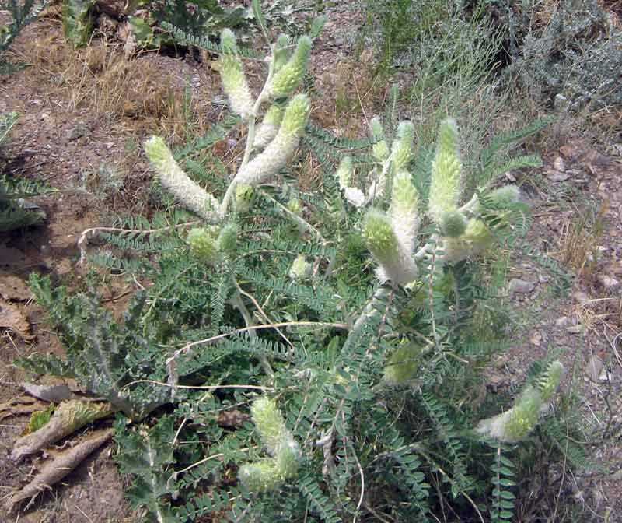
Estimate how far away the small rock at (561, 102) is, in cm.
293.9
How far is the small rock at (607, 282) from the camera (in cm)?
239.3
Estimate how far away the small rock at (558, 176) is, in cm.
279.7
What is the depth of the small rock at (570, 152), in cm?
290.4
